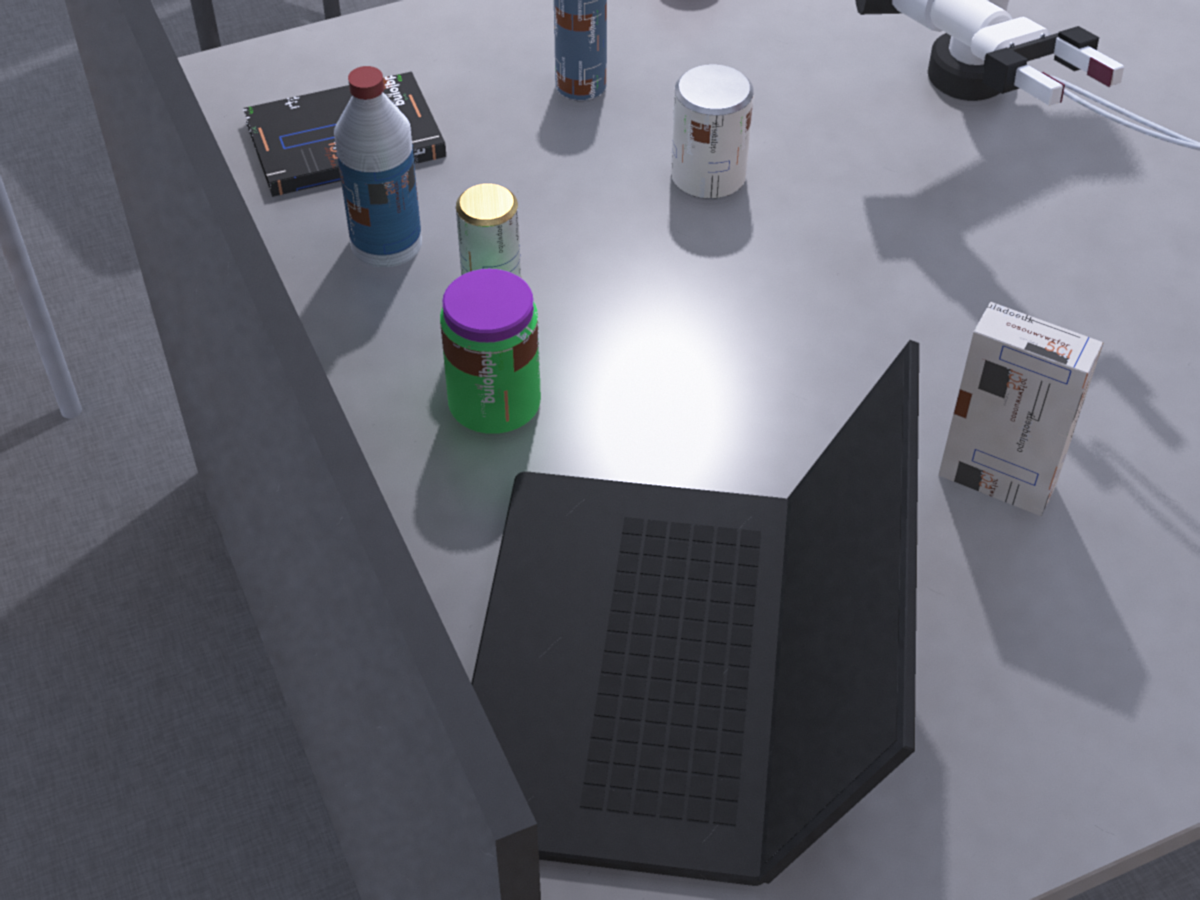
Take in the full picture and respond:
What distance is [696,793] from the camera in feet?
3.958

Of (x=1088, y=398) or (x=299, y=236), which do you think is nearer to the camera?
(x=1088, y=398)

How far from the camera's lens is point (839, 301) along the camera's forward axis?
154.7 centimetres

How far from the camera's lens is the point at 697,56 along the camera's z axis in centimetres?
178.3

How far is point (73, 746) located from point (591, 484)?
36.10 inches

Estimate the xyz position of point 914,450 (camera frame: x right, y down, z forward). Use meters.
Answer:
(0.217, 0.000, 1.161)

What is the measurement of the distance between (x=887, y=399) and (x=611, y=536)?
26.0 cm

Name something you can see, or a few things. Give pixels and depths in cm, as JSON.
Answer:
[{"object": "laptop", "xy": [709, 653], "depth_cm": 128.3}, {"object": "bottle", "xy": [377, 174], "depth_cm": 148.9}]

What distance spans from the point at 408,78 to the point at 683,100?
325 mm

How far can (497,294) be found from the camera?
4.497 feet

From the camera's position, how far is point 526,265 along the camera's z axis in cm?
157.6

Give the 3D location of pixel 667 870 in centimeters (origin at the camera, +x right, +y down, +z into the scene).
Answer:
(4.7, 29.2, 117.2)

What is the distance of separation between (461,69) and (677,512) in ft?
2.080

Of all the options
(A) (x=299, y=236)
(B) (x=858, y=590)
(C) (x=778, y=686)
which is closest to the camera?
(B) (x=858, y=590)

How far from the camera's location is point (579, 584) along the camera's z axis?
1326mm

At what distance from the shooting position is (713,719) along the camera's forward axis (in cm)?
124.6

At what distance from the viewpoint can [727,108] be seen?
1554mm

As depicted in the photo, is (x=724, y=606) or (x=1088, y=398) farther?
(x=1088, y=398)
